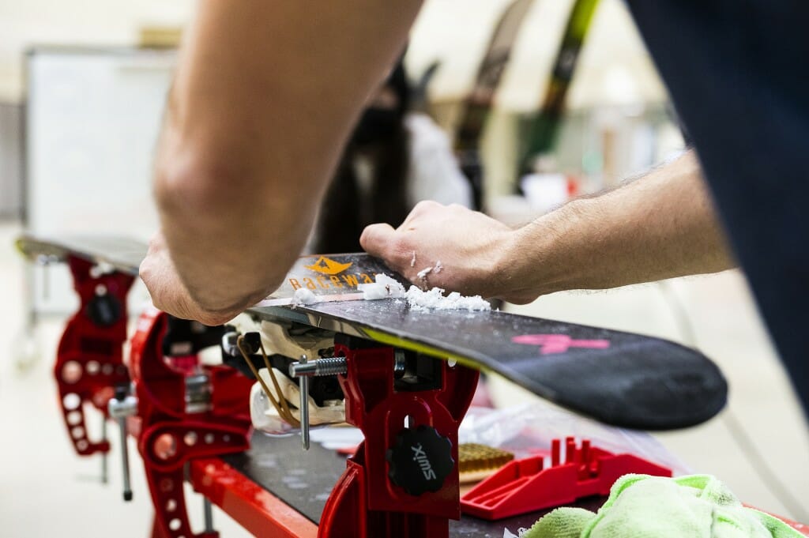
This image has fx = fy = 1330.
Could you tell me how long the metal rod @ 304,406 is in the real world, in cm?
6.6 centimetres.

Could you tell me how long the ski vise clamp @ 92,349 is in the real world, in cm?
21.2 centimetres.

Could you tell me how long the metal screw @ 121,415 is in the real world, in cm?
10.5 centimetres.

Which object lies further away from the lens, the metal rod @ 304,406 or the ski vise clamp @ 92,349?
The ski vise clamp.

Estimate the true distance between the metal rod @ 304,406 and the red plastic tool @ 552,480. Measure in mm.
251 millimetres.

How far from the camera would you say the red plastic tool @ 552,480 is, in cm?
107.3 centimetres.

